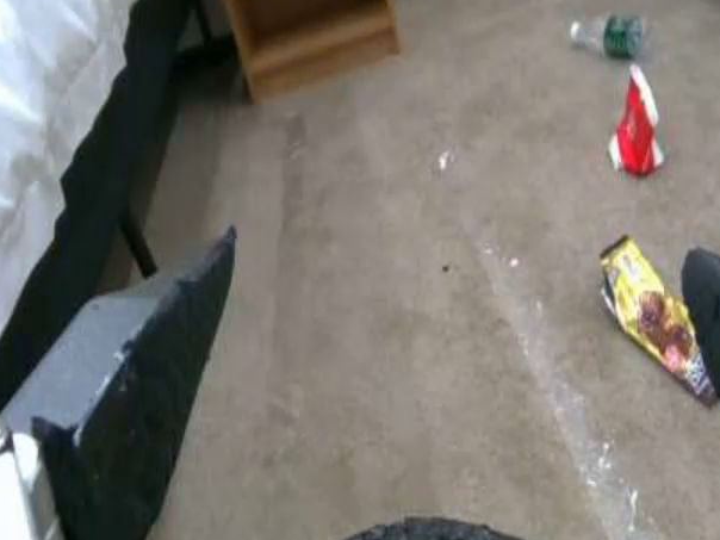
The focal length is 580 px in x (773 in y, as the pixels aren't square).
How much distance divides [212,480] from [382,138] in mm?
672

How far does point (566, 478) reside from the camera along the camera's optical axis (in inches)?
24.71

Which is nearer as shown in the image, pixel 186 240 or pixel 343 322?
pixel 343 322

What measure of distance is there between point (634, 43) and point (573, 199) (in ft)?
1.294

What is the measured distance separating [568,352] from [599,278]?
0.395ft

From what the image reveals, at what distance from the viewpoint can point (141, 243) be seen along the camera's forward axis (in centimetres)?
99.9

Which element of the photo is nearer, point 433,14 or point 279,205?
point 279,205

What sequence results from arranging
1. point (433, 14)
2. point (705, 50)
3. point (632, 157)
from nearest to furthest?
point (632, 157) < point (705, 50) < point (433, 14)

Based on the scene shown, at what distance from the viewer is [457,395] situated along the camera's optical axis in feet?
2.458

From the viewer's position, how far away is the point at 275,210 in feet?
3.857

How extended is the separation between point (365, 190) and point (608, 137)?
1.514 ft

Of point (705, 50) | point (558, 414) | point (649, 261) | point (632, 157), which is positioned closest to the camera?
point (558, 414)

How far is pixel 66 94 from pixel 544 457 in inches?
23.84

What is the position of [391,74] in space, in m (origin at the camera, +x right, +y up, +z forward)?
(0.082, 0.370, 1.453)

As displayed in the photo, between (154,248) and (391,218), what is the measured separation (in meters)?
0.502

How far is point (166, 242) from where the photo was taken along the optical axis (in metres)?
1.218

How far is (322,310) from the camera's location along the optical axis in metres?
0.940

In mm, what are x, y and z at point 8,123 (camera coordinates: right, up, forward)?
(-291, 92, 505)

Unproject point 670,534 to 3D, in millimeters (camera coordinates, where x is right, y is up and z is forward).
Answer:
(312, -200, 554)

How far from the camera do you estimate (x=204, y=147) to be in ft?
4.802

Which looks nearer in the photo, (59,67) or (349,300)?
(59,67)

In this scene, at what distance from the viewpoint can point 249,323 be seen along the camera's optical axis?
38.23 inches

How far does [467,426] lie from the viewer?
28.04 inches
